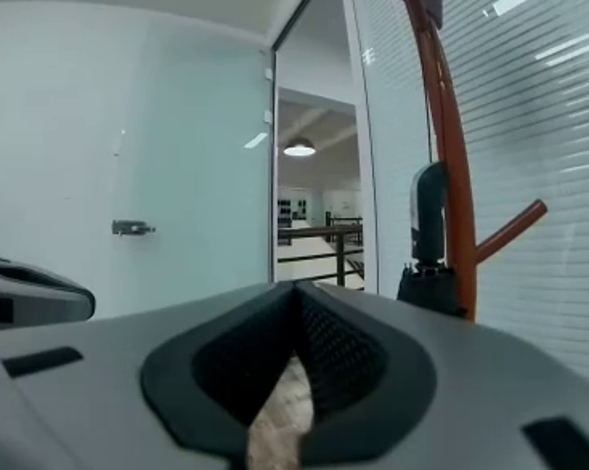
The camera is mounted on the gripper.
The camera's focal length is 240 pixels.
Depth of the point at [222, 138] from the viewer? roughly 51.3 inches
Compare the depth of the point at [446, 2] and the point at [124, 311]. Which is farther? the point at [124, 311]
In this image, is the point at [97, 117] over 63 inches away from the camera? no
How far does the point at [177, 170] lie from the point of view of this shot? roughly 47.6 inches
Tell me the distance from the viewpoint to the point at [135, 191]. roughly 44.5 inches
